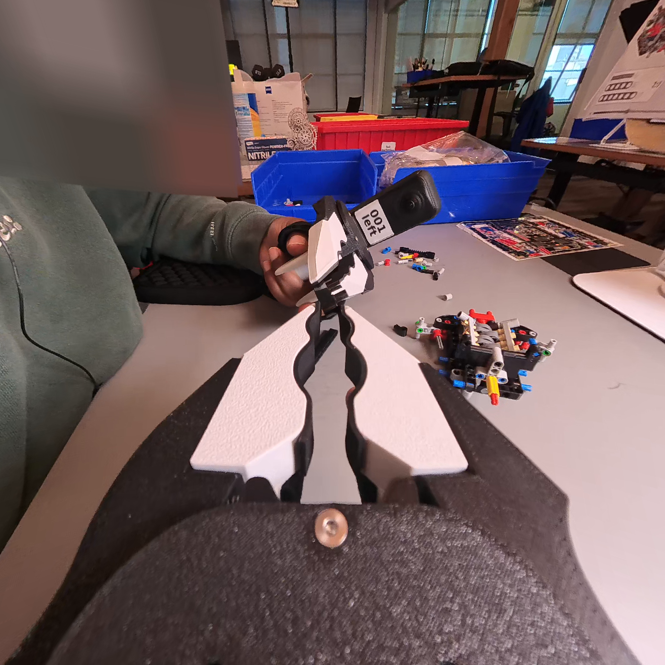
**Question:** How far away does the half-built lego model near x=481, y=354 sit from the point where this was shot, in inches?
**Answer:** 9 in.

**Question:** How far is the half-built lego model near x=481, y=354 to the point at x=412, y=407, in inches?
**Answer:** 7 in.

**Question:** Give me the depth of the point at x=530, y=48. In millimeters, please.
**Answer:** 4402 mm.

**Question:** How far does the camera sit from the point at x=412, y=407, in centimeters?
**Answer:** 8 cm.

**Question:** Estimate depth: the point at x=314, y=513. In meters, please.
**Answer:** 0.05 m.

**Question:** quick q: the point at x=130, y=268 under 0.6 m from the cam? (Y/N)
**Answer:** Y.

